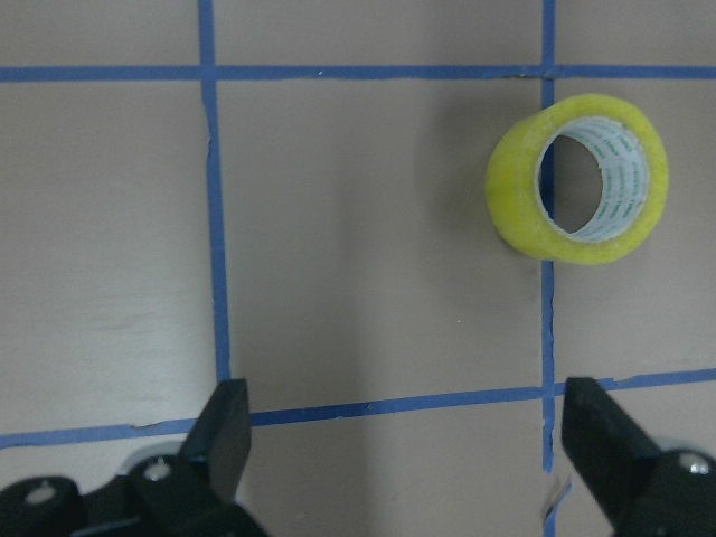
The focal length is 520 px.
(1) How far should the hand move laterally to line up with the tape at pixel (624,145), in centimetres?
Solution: My estimate is 15.9 centimetres right.
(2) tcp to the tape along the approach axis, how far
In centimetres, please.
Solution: 22.2 centimetres from the fingertips.
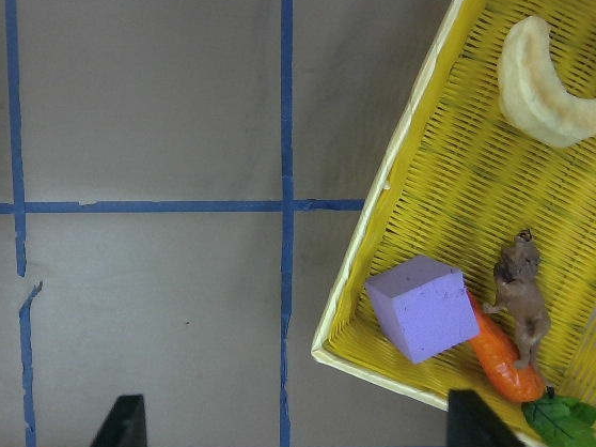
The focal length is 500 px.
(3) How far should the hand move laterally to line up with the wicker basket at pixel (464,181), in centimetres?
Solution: My estimate is 17.1 centimetres right.
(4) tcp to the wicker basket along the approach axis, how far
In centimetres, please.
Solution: 29.3 centimetres from the fingertips.
